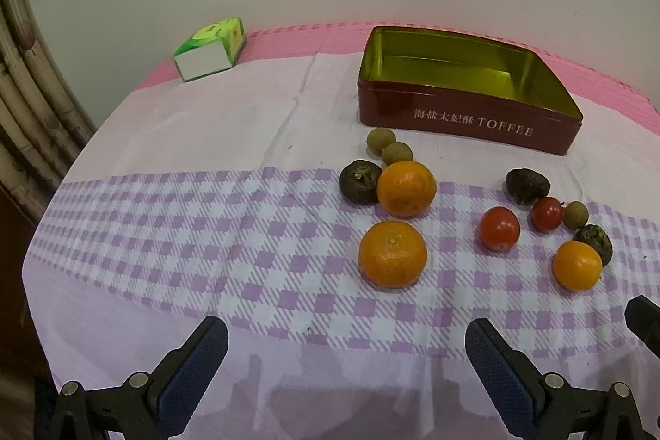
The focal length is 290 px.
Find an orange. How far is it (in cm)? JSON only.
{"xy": [391, 257], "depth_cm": 17.1}
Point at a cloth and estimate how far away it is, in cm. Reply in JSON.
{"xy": [345, 404], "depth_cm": 15.5}
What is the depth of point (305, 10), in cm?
42.6
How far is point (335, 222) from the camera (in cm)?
21.4
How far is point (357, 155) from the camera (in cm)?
24.9
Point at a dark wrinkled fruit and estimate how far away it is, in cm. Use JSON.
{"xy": [525, 184], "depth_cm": 19.9}
